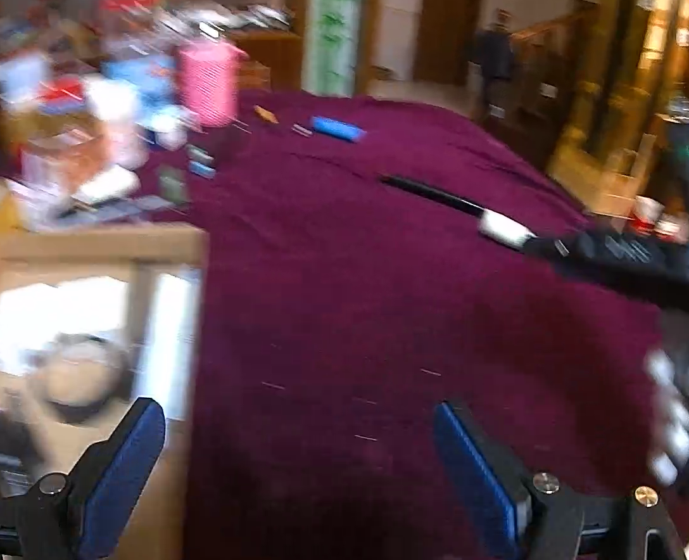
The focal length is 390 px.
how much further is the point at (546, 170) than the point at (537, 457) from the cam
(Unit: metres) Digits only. 2.164
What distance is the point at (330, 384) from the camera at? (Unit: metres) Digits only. 0.242
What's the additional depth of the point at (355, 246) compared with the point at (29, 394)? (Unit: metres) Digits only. 0.179
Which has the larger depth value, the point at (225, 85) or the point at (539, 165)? point at (539, 165)
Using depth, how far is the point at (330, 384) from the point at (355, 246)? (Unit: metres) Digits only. 0.154
